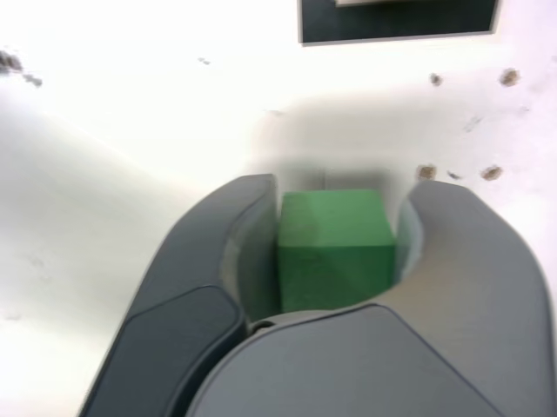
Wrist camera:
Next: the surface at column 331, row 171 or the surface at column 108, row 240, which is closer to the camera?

the surface at column 331, row 171

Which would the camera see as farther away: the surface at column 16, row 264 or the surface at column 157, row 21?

the surface at column 16, row 264

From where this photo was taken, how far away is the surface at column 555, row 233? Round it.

about 22 cm

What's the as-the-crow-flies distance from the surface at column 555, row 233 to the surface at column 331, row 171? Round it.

about 16 cm

